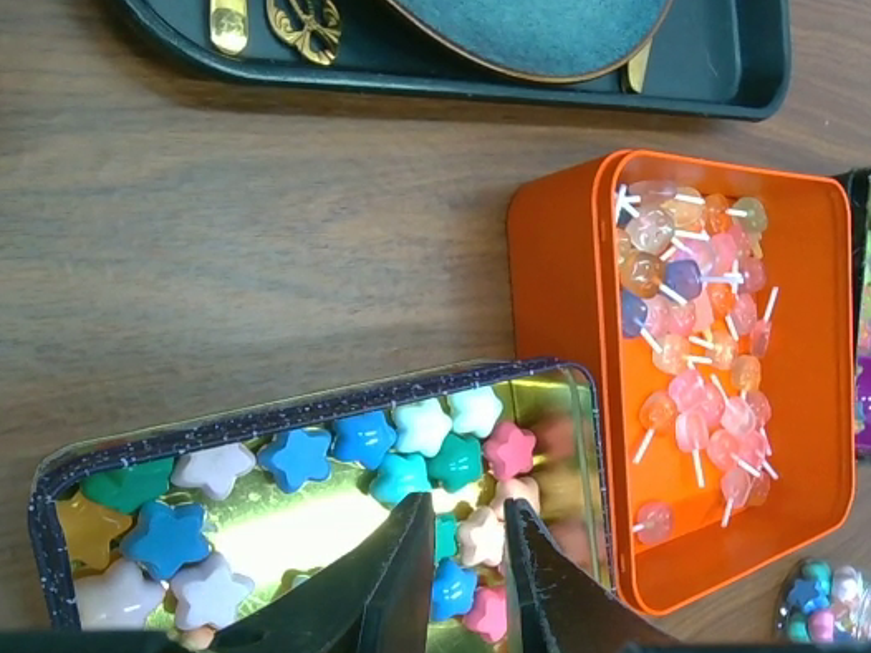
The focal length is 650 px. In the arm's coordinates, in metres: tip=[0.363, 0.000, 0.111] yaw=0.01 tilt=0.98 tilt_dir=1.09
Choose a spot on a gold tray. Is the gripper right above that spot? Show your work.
Gold tray: at (264, 527)
Spot straight below the gripper: (336, 470)
Error right in the image ≈ -0.020 m
Error up in the image ≈ -0.018 m
Image right, in the arm's axes = (cos(yaw), sin(yaw)) = (cos(0.01), sin(0.01)) = (1.000, 0.010)
Image up, in the arm's axes = (-sin(yaw), cos(yaw)) = (-0.010, 1.000)
Move = error right · image right + error up · image up = -0.020 · (1.000, 0.010) + (-0.018) · (-0.010, 1.000) = (-0.020, -0.018) m
Target = tip + move = (0.363, 0.000) + (-0.020, -0.018) = (0.343, -0.018) m
Length of the move = √((-0.020)² + (-0.018)²) = 0.027 m
Lined up (within 0.02 m)? 0.027 ≥ 0.02, so no
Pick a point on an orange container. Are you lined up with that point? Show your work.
Orange container: at (562, 222)
Spot straight below the gripper: (336, 470)
Error right in the image ≈ 0.083 m
Error up in the image ≈ 0.091 m
Image right, in the arm's axes = (cos(yaw), sin(yaw)) = (cos(0.01), sin(0.01)) = (1.000, 0.010)
Image up, in the arm's axes = (-sin(yaw), cos(yaw)) = (-0.010, 1.000)
Move = error right · image right + error up · image up = 0.083 · (1.000, 0.010) + 0.091 · (-0.010, 1.000) = (0.082, 0.092) m
Target = tip + move = (0.363, 0.000) + (0.082, 0.092) = (0.445, 0.092) m
Length of the move = √(0.082² + 0.092²) = 0.123 m
Lined up (within 0.02 m)? 0.123 ≥ 0.02, so no
